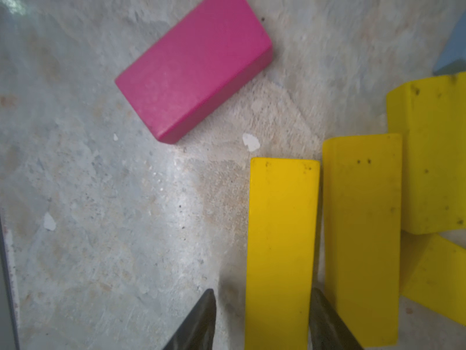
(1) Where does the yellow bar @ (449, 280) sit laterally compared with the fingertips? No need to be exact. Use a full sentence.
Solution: The lateral shift required before the jaws line up with the yellow bar @ (449, 280) is 0.08 m right.
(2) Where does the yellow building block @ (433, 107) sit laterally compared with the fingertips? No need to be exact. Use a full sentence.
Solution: The lateral shift required before the jaws line up with the yellow building block @ (433, 107) is 0.07 m right.
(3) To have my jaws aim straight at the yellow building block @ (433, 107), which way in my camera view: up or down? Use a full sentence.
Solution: As shown by the wrist cam, the gripper reaches the yellow building block @ (433, 107) in aim by moving up.
